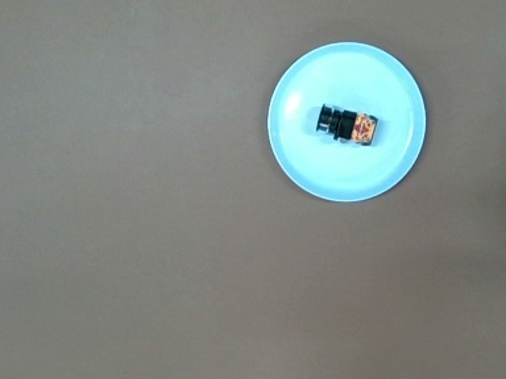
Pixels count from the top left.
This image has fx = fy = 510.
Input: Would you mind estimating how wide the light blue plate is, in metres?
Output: approx. 0.185 m
